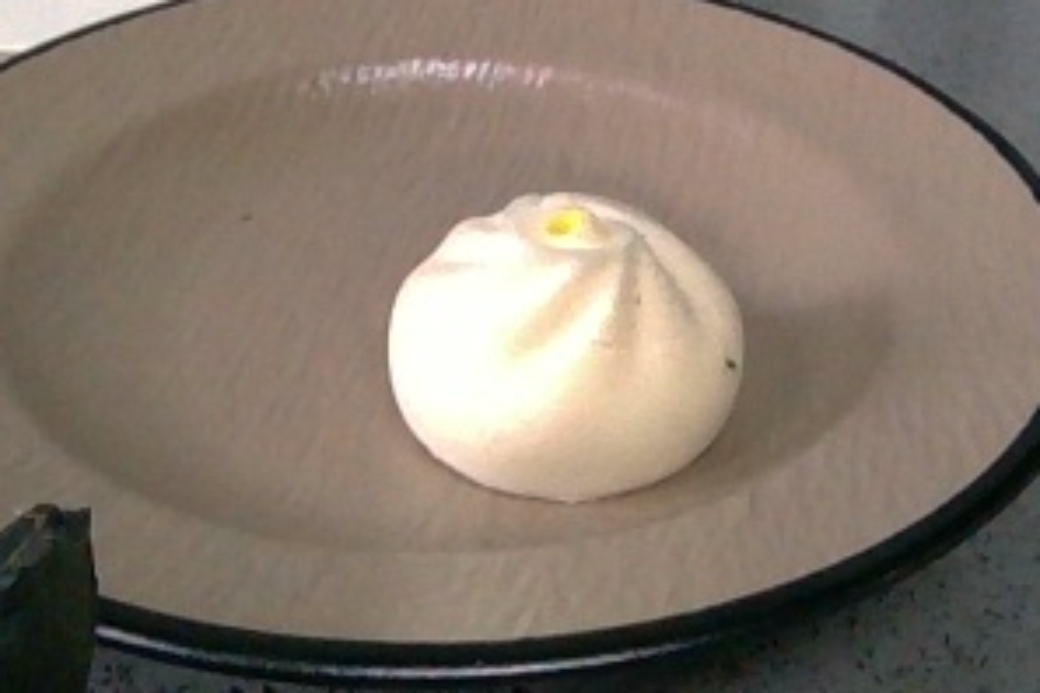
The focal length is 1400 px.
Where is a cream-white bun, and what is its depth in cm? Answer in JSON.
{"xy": [569, 351], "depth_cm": 20.7}
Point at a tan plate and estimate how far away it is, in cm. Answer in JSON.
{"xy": [99, 257], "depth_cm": 26.9}
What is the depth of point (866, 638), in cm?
22.5
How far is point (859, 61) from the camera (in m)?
0.303
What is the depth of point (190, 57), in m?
0.314
